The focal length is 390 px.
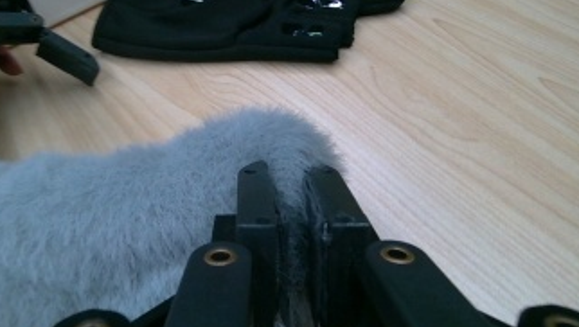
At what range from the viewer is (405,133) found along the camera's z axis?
22.0 centimetres

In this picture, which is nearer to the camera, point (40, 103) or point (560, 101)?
point (560, 101)

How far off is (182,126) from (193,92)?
0.03 metres

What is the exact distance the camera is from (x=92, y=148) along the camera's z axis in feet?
0.75

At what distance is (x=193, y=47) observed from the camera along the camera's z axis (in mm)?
261

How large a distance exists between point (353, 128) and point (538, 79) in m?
0.11

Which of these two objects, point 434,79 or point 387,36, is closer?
point 434,79

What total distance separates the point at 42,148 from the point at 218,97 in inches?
4.54

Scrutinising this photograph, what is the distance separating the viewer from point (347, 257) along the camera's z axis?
0.08 meters

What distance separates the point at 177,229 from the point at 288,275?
0.04m

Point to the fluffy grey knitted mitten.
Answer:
(53,247)

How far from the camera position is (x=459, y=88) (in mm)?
236

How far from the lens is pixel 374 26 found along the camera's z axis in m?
0.27

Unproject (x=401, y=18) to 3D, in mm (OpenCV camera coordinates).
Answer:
(76, -99, 275)

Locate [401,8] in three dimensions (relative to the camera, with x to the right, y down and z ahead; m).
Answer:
(0.078, -0.109, 0.282)

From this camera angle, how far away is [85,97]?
25.5cm

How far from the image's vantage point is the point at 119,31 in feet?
0.88

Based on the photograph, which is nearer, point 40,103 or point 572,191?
point 572,191
